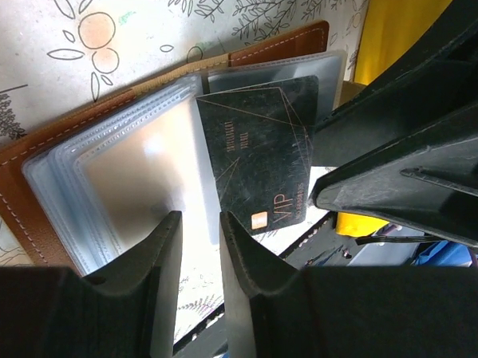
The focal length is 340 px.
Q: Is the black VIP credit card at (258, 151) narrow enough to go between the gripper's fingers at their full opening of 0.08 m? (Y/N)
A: Y
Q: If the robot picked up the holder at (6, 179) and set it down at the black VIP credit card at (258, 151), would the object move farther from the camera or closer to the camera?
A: Farther
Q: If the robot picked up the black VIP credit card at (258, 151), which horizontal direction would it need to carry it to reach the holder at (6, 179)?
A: Left
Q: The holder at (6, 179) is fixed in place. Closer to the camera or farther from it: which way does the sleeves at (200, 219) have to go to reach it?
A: Closer
